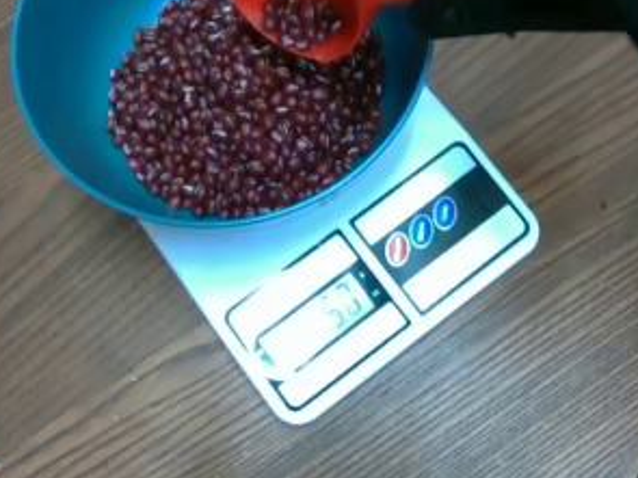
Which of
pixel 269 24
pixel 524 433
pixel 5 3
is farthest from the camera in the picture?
pixel 5 3

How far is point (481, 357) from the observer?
33.6 cm

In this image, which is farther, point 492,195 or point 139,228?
point 139,228

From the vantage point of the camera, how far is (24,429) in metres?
0.340

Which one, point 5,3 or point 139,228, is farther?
point 5,3

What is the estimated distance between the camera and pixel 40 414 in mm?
342

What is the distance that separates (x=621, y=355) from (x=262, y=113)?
202 millimetres

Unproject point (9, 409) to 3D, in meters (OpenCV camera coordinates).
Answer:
(-0.151, 0.083, 0.343)

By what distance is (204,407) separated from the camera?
33.8 centimetres

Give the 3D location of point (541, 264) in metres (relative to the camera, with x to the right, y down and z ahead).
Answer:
(0.109, 0.013, 0.345)

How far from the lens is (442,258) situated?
13.06 inches

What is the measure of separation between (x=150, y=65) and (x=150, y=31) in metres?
0.019

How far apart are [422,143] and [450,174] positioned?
0.020 meters

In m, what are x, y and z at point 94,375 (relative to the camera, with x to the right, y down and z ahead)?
(-0.110, 0.066, 0.345)

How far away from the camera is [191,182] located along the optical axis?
1.017ft

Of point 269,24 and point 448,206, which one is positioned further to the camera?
point 448,206

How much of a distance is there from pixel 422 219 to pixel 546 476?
0.130m

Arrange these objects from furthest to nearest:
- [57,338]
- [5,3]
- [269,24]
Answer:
[5,3] → [57,338] → [269,24]

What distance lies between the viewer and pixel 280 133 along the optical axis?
0.309m

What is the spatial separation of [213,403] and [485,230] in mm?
154

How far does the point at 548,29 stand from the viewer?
208 millimetres

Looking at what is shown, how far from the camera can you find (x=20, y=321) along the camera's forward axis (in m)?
0.354

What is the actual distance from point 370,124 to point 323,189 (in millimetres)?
37
